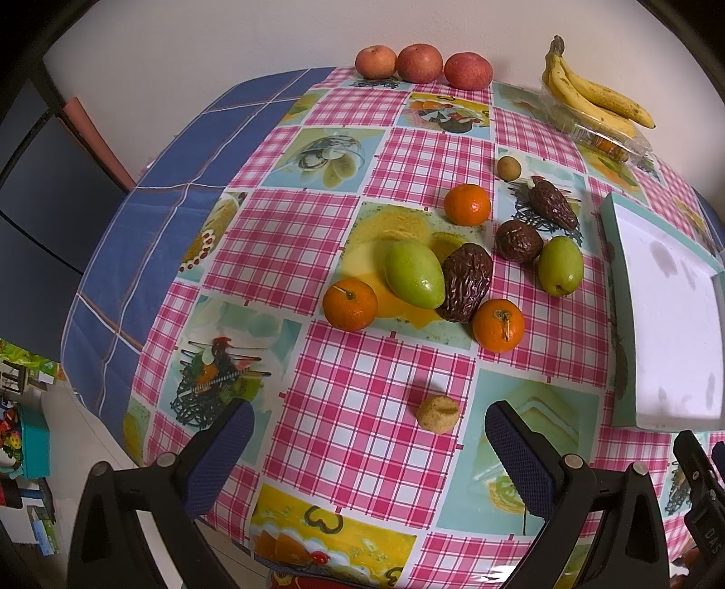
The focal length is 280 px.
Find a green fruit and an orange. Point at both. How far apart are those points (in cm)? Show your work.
Green fruit: at (413, 275), depth ≈ 17.3 cm
Orange: at (497, 321), depth ≈ 15.9 cm
Offset in the image plane ≈ 5.9 cm
Depth offset = 17.3 - 15.9 = 1.4 cm
Distance = √(offset in the image plane² + depth offset²) = √(5.9² + 1.4²) = 6.1 cm
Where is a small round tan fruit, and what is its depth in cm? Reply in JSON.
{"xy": [439, 414], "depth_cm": 15.1}
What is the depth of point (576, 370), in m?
0.17
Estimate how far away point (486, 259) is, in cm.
17.3
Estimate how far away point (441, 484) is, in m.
0.15
